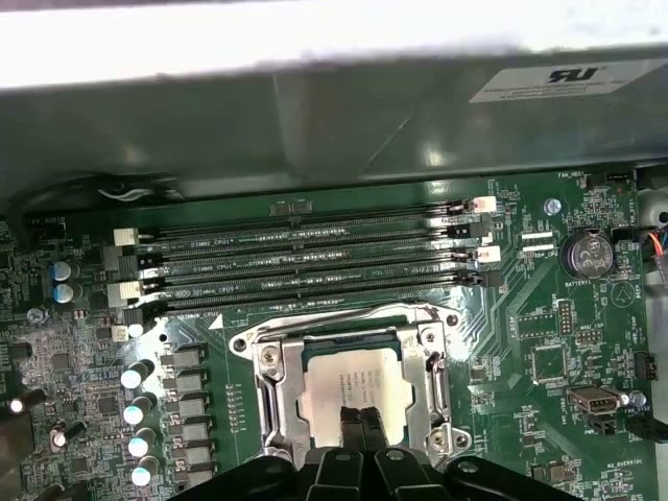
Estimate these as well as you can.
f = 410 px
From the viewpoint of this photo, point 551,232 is nineteen centimetres away.
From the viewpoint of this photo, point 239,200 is eighteen centimetres away.
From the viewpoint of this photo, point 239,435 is eighteen centimetres away.
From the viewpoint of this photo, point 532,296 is nineteen centimetres away.
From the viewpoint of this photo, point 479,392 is nineteen centimetres away.
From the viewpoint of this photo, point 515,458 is nineteen centimetres away.
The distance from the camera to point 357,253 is eighteen centimetres.
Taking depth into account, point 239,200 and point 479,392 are fourteen centimetres apart.
